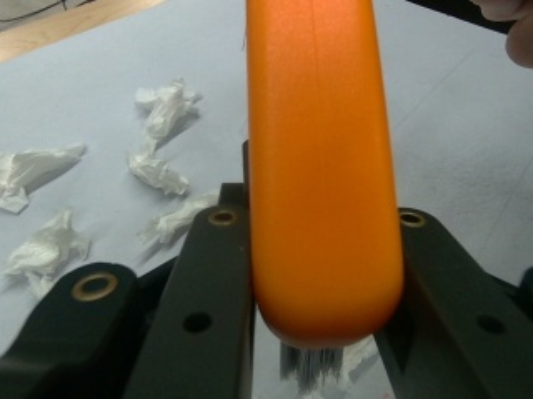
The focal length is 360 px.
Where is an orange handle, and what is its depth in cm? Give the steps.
Position in the image: (327, 240)
Edges: (251, 175), (392, 170)
Span in the image = sqrt((392 - 251)^2 + (175 - 170)^2) = 141 px
True span ≈ 2.9 cm
Distance from the camera = focal length * true span / span in the image = 360 * 2.9 / 141 = 7.4 cm
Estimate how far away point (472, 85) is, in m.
0.33
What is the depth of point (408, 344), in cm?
6.8
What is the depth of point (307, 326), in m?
0.07
